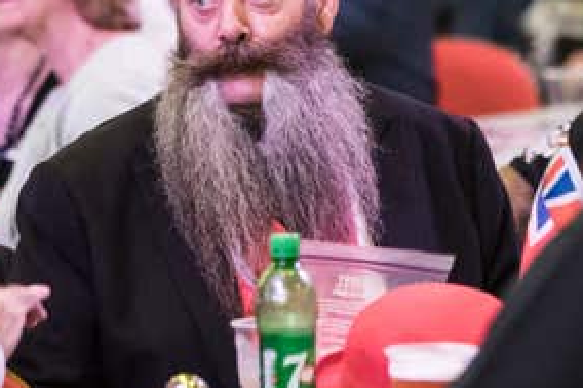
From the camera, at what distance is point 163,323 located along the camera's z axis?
6.96 meters

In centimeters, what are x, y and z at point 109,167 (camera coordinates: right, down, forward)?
(-32, -5, 723)

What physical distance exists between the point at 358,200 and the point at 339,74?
318 mm

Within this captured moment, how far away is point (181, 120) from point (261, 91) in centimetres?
22

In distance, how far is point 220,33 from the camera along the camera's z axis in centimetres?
755

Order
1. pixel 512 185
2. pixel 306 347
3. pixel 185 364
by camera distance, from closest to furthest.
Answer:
pixel 306 347
pixel 185 364
pixel 512 185

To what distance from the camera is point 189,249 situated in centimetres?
708

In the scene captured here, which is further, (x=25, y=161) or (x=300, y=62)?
(x=25, y=161)

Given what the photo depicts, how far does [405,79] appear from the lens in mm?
11678

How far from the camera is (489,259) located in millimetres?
7461

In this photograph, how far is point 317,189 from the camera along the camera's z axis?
7337 millimetres

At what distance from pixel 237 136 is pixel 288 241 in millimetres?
1388

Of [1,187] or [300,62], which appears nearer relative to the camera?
[300,62]

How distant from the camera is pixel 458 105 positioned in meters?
13.0

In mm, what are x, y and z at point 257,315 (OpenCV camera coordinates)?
(-48, 172, 5896)

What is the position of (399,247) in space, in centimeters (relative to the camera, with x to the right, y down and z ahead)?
(19, 9, 734)

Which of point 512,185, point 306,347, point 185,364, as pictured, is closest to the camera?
point 306,347

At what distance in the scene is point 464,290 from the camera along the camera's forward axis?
6017mm

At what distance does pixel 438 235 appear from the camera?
7.37m

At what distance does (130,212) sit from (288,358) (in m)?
1.43

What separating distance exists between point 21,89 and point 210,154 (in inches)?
105

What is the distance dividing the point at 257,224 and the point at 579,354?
9.05 feet
